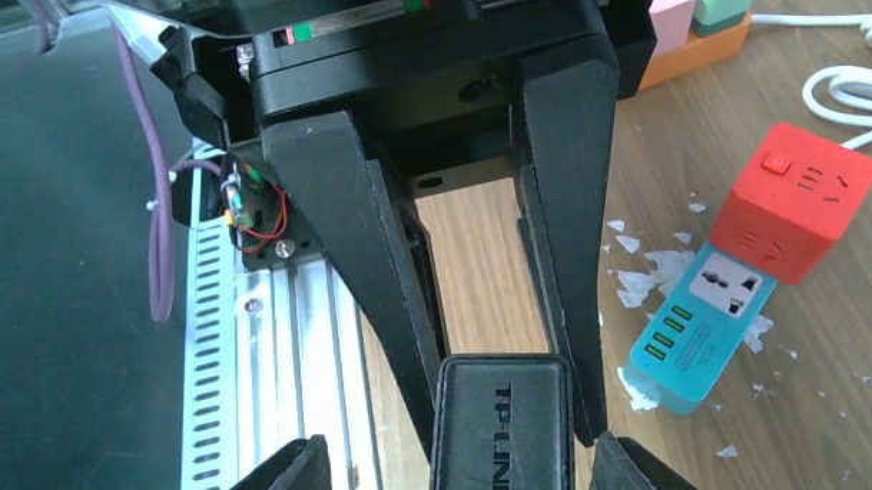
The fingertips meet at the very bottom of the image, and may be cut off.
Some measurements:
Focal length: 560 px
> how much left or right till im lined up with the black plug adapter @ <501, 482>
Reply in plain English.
From here, 0.7 centimetres to the right.
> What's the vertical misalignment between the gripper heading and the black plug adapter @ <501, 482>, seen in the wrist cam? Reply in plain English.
The black plug adapter @ <501, 482> is 0.5 centimetres down.
